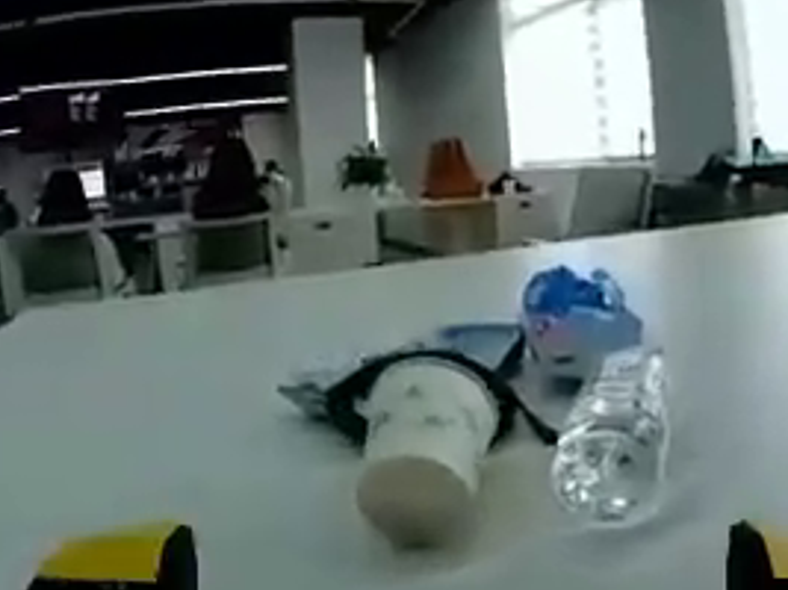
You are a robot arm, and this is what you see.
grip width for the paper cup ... 2.1 inches
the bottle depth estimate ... 10.8 inches
